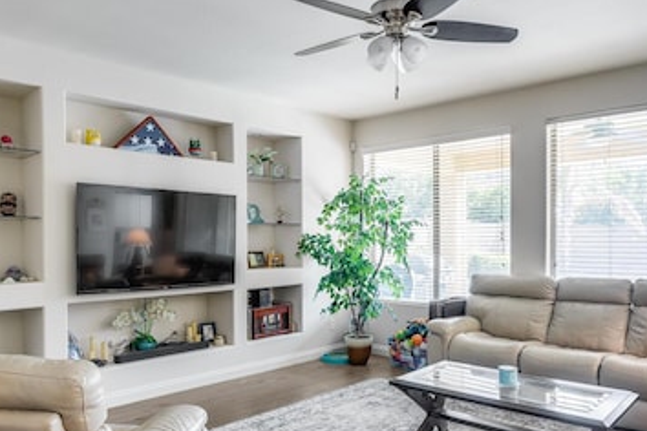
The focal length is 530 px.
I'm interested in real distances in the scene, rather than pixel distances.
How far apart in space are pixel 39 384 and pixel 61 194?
2.80 metres

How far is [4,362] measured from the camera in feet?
5.40

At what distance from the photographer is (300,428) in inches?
143

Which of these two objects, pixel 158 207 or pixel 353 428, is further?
pixel 158 207

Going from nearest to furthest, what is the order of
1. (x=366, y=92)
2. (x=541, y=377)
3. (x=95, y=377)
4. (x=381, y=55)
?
(x=95, y=377)
(x=381, y=55)
(x=541, y=377)
(x=366, y=92)

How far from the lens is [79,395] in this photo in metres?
1.59

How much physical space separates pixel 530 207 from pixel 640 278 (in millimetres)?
1094

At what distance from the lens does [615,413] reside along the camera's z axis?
8.33 ft

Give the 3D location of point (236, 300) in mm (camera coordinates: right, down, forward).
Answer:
(-834, 828, 5101)

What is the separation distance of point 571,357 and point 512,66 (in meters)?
2.34

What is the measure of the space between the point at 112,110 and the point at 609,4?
12.7 feet

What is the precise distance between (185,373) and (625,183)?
13.6 ft

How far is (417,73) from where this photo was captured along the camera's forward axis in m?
4.59

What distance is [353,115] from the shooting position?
20.3ft

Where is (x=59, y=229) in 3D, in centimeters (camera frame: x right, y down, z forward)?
(-199, 11, 403)

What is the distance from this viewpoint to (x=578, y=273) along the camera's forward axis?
465 cm

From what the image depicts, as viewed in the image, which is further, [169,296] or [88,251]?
[169,296]

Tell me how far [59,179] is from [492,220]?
153 inches

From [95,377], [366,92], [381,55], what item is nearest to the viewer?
[95,377]

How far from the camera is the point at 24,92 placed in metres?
4.09

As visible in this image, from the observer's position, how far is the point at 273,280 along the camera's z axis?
18.0 ft

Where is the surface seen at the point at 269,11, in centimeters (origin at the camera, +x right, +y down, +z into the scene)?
(-33, -125, 331)

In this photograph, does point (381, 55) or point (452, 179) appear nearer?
point (381, 55)
